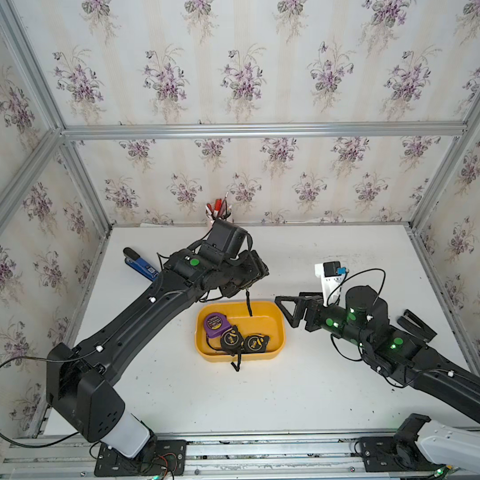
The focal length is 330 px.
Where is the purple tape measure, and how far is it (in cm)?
(214, 323), 93.4 cm
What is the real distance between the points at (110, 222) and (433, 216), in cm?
120.8
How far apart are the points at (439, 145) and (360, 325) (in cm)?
75.5
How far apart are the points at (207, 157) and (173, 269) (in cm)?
63.3
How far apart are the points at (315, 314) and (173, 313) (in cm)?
28.8
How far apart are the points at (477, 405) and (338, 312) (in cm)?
25.9
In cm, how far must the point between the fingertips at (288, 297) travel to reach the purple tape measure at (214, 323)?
28.2
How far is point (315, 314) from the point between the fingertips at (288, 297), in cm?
10.8
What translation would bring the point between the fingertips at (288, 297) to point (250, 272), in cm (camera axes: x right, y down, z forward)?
-8.7, -5.9, -6.1
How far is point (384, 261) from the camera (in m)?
1.137
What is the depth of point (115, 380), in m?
0.446
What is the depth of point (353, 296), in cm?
58.5
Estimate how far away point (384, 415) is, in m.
0.811
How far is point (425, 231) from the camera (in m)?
1.231
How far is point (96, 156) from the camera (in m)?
1.043
